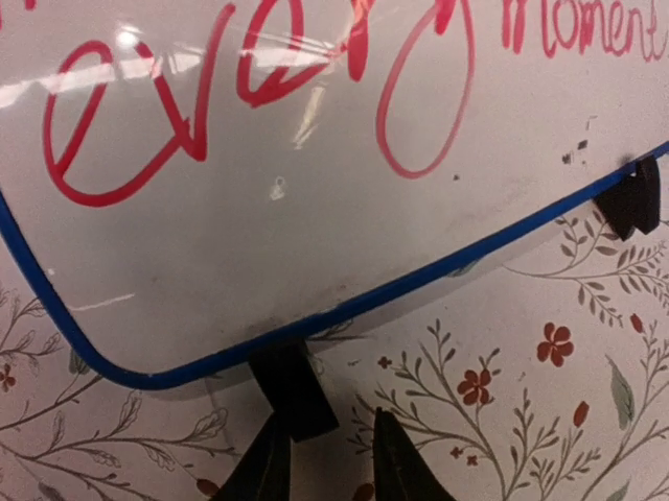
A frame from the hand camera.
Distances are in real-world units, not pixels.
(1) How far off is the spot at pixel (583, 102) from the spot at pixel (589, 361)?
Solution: 9.3 cm
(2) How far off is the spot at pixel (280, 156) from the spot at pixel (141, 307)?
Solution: 4.8 cm
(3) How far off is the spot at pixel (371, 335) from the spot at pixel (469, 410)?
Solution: 4.2 cm
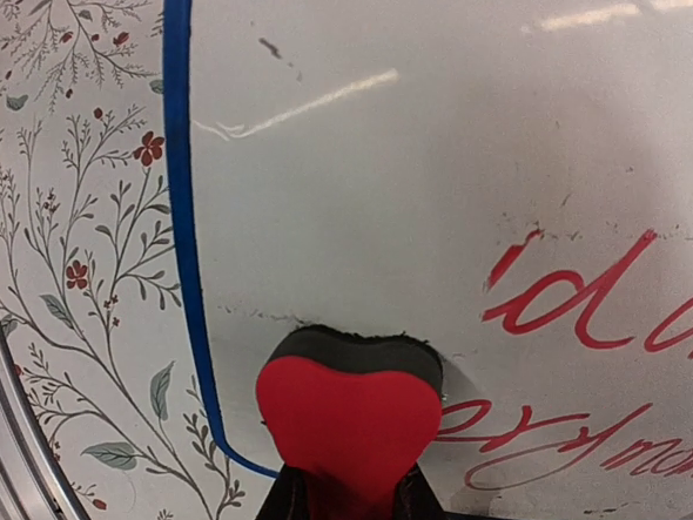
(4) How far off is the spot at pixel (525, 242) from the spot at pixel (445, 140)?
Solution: 2.5 cm
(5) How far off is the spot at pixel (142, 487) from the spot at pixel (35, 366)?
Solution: 8.7 cm
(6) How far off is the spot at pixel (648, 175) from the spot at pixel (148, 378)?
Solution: 19.6 cm
